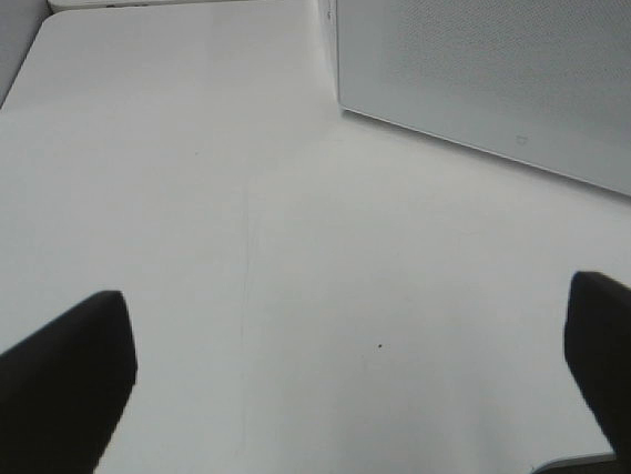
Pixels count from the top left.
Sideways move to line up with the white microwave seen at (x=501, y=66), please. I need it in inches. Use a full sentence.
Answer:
To line the gripper up with the white microwave, it needs to move 4.5 inches right.
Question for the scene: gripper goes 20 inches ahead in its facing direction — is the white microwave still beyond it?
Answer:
no
